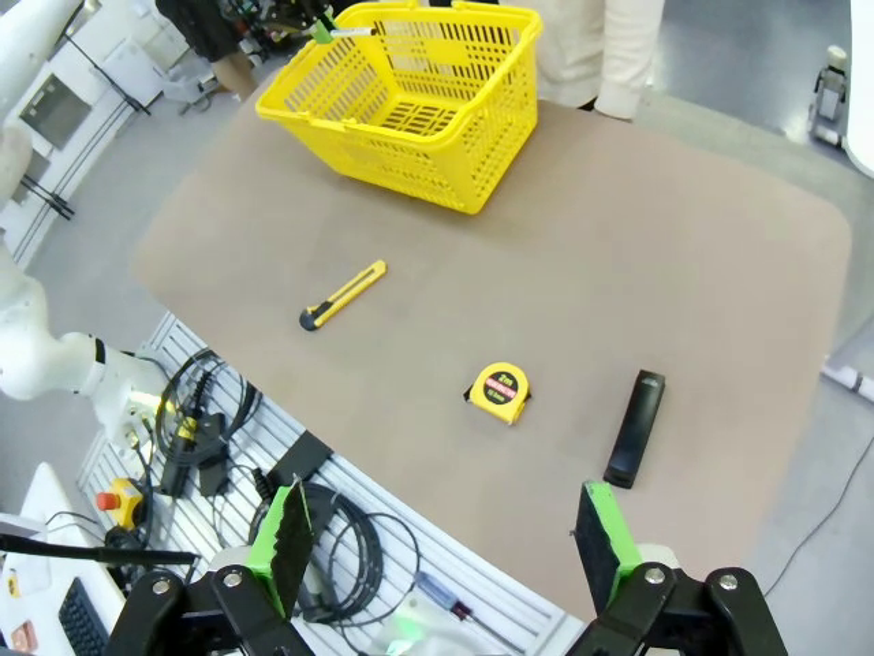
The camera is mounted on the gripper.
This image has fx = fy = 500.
For my lab report, what is the width of the tape measure located at column 501, row 390? Give it in centimeters. No need to be exact. Just the number.
6
